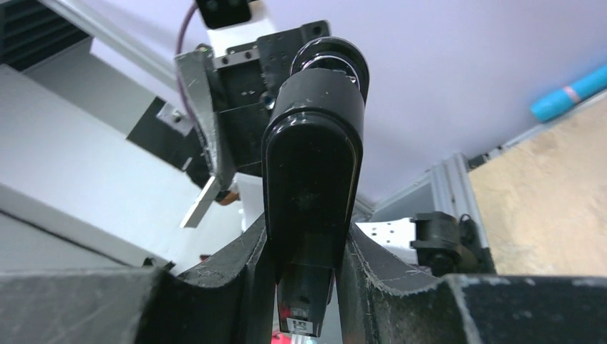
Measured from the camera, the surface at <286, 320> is 14.1 cm away.
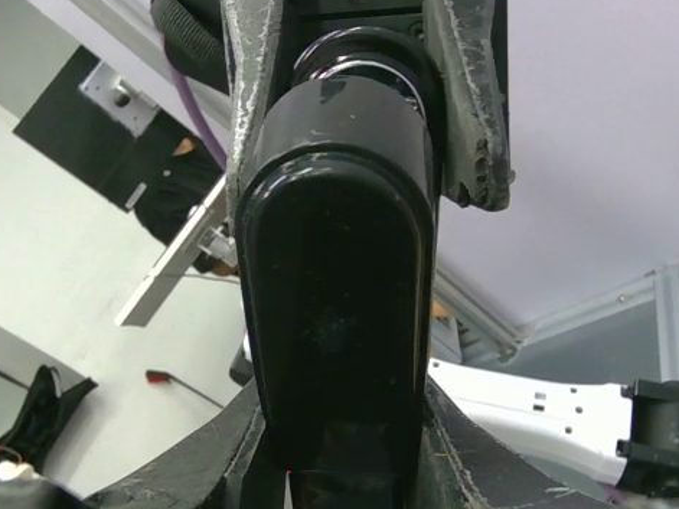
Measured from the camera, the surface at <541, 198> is 70.0 cm away.
